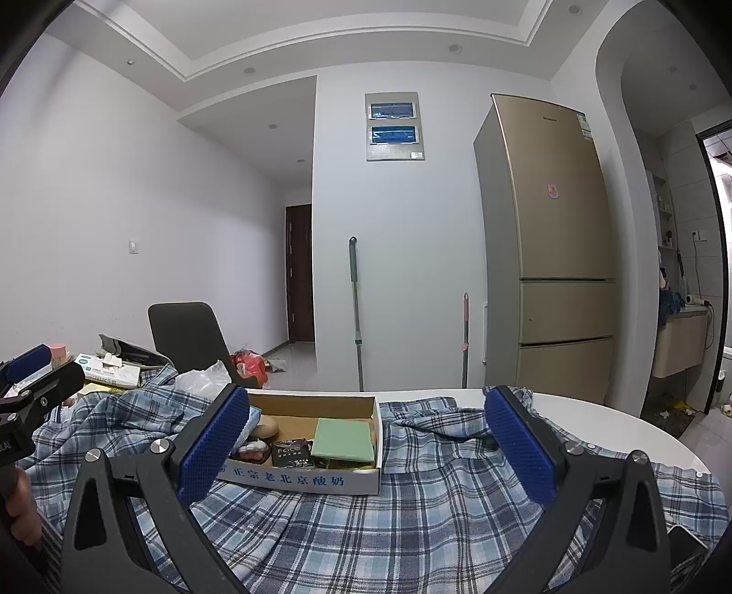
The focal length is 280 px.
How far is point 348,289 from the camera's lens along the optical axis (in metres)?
1.499

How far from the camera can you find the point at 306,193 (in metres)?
4.132

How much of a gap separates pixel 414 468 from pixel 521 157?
1.120m

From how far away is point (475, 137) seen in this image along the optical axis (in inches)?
51.63

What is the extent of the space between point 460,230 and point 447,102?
2.786ft

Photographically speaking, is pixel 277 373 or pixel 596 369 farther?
pixel 277 373

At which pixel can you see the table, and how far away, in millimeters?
(594, 414), 339 millimeters

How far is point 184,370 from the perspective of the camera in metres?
0.985

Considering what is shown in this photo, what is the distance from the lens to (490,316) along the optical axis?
1.348 meters

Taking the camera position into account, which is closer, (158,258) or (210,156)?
(158,258)

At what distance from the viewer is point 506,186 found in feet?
3.165

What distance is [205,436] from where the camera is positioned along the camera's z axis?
70 mm

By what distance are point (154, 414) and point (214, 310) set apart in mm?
2416

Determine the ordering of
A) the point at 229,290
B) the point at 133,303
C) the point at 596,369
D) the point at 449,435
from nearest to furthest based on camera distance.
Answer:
1. the point at 449,435
2. the point at 596,369
3. the point at 133,303
4. the point at 229,290

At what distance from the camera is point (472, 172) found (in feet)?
4.477

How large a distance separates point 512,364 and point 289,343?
3.679 m

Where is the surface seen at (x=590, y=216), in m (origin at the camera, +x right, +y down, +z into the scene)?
(0.941, -0.370, 0.843)

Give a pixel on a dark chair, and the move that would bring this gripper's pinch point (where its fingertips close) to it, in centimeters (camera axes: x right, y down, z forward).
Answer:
(187,336), offset (-70.2, 8.8, 82.5)

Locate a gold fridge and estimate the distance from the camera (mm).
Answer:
[558, 247], 882 mm

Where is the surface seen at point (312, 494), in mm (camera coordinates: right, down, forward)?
(-56, 205, 251)

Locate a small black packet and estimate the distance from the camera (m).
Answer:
[289,453], 0.294 m
